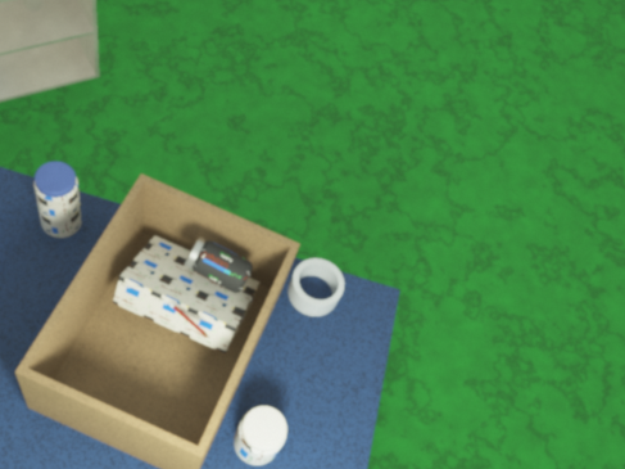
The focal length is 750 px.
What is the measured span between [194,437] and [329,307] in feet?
1.123

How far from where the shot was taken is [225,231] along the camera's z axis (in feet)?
4.292

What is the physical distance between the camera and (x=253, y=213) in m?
2.618

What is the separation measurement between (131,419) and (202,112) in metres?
1.887

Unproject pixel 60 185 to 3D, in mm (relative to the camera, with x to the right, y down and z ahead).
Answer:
(-429, -83, 1259)

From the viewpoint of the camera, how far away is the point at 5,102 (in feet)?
8.641

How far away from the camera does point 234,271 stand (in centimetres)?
125.9

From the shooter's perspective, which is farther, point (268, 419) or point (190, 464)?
point (268, 419)

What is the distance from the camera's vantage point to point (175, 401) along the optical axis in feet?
4.131

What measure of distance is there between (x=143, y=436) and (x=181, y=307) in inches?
9.07

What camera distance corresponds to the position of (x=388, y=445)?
90.26 inches

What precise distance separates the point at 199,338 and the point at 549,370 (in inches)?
65.48

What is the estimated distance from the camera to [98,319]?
1.304m

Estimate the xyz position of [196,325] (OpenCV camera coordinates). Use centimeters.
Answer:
(-18.7, 14.7, 119.5)

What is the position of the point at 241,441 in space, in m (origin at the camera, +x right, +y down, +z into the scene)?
(-0.113, 0.330, 1.178)

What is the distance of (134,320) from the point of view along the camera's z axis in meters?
1.318

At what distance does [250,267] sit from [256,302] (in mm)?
133

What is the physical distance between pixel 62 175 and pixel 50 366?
1.073 feet

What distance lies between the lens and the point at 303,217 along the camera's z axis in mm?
2655
